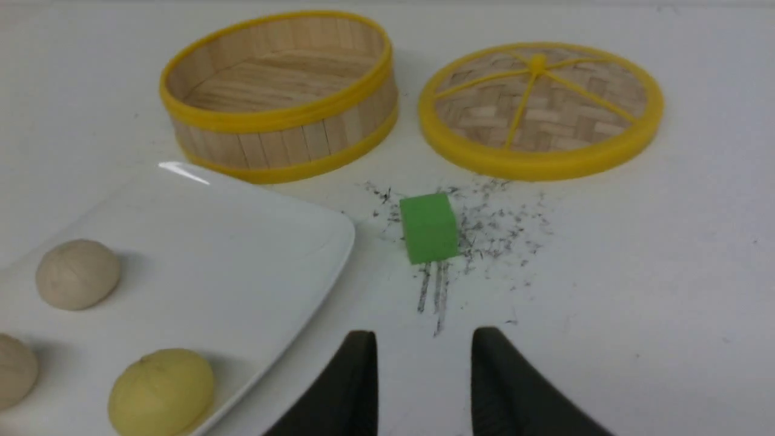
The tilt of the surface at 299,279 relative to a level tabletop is 7 deg.
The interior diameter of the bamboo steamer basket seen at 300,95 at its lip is 0.208 m.
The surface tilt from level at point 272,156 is 89 deg.
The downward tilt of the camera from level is 41 deg.
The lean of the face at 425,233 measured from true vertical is 6 deg.
